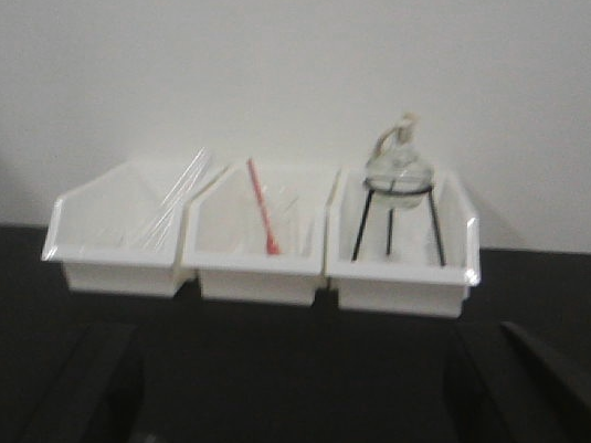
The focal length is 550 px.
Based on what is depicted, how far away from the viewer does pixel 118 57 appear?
762mm

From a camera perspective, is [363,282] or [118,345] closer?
[118,345]

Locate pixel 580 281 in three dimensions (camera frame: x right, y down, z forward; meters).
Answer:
(0.348, 0.073, 0.672)

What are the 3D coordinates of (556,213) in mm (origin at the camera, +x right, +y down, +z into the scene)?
(354, -11, 746)

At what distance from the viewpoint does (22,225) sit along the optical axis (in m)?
0.868

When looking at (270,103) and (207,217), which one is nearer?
(207,217)

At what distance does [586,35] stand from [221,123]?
1.574ft

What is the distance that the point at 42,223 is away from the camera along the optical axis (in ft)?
2.850

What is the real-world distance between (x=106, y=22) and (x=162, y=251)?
35.7cm

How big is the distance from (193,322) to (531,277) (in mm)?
414

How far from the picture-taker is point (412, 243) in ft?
2.406

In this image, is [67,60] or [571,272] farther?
[67,60]

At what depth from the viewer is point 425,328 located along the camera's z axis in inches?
22.45

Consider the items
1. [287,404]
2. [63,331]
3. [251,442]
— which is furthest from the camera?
[63,331]

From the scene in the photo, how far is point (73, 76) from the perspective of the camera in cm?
78.0

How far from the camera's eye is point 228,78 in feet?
2.461

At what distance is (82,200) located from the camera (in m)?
0.671

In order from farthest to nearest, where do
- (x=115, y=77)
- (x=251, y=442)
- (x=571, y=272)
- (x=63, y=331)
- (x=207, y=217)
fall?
(x=115, y=77), (x=571, y=272), (x=207, y=217), (x=63, y=331), (x=251, y=442)

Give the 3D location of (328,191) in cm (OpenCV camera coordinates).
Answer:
(4.2, -3.8, 68.9)

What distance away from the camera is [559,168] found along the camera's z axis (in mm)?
726

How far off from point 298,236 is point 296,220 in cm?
2.7

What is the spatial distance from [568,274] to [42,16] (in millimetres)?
778

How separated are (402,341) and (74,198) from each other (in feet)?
1.357
